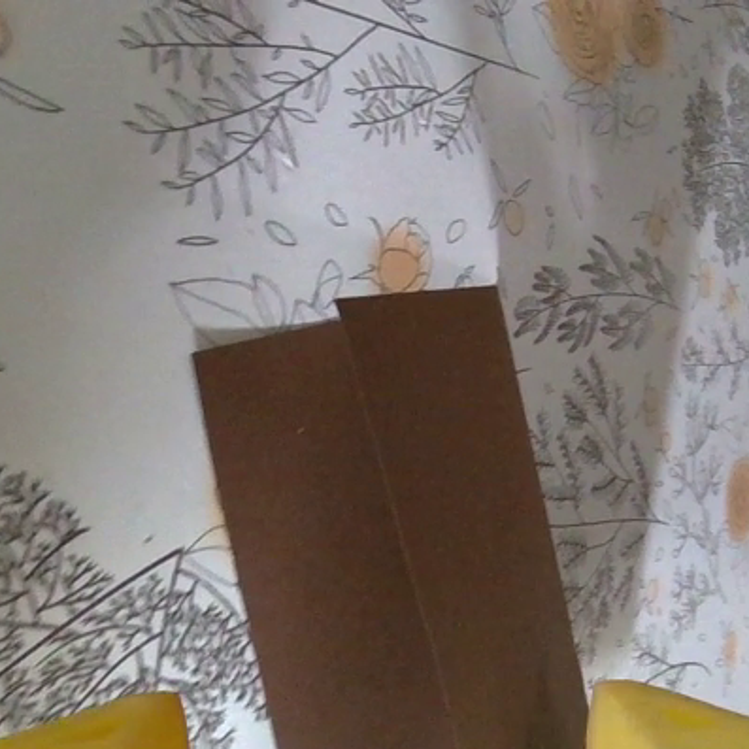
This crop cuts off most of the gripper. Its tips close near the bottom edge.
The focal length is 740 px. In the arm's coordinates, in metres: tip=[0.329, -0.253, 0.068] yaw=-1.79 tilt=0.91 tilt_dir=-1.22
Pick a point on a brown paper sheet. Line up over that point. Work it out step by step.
Brown paper sheet: at (378, 482)
Going straight down, the gripper lands at: (175, 652)
Offset right in the picture ≈ 0.014 m
Offset up in the picture ≈ 0.031 m
Picture right, in the arm's axes = (cos(yaw), sin(yaw)) = (cos(-1.79), sin(-1.79)) = (-0.217, -0.976)
Picture up, in the arm's axes = (-sin(yaw), cos(yaw)) = (0.976, -0.217)
Move = offset right × picture right + offset up × picture up = 0.014 × (-0.217, -0.976) + 0.031 × (0.976, -0.217) = (0.027, -0.020) m
Goal = tip + move = (0.329, -0.253) + (0.027, -0.020) = (0.356, -0.273) m
Length of the move = √(0.027² + (-0.020)²) = 0.034 m
Lined up already (within 0.02 m)? 0.034 ≥ 0.02, so no
